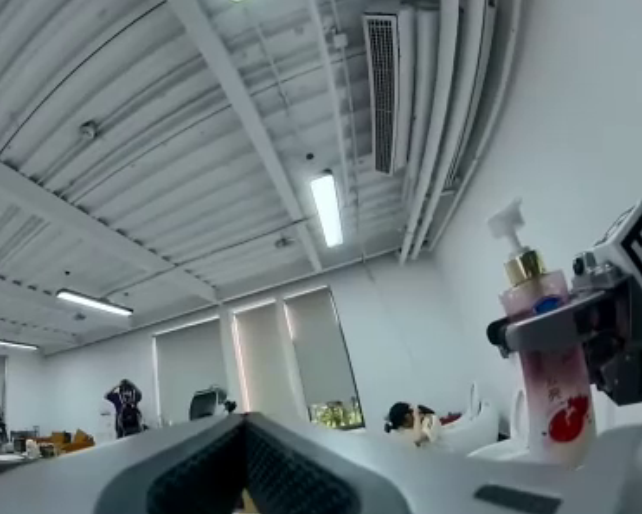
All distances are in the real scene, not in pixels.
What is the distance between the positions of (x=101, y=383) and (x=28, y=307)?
7.222 feet

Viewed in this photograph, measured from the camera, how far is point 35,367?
10.815 ft

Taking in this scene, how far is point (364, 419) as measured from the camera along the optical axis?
334.5 cm

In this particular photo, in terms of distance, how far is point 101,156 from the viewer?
1.389 meters

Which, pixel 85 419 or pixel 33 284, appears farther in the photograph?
pixel 85 419

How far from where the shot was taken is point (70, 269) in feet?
7.101

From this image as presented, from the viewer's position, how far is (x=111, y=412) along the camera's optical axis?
10.642 feet

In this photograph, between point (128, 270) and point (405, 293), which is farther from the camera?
point (405, 293)

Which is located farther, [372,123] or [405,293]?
[405,293]

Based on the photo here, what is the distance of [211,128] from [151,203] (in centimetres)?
90.6

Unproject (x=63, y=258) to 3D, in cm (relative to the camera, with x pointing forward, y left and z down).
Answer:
(198.0, 276.3, -7.2)

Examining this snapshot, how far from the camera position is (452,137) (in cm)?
188.3

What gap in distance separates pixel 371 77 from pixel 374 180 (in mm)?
1275

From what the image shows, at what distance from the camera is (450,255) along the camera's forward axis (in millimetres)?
3447

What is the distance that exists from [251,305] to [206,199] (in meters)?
2.321

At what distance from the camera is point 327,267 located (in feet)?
12.712

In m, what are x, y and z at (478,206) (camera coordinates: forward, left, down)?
(2.559, -1.551, -0.504)
